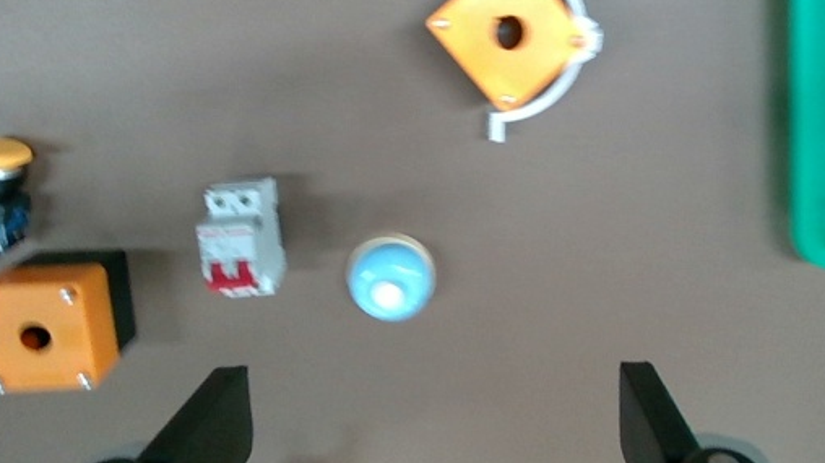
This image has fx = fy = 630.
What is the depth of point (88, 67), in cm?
44.8
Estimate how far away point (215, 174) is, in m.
0.470
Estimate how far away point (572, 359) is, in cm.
51.8
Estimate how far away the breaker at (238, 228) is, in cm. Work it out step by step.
True span ~ 7.8 cm
Opposite edges: (233, 183), (247, 296)
Apparent span = sqrt((247 - 233)**2 + (296 - 183)**2) = 114 px
Depth = focal length * true span / apparent span = 630 * 7.8 / 114 = 43.1 cm
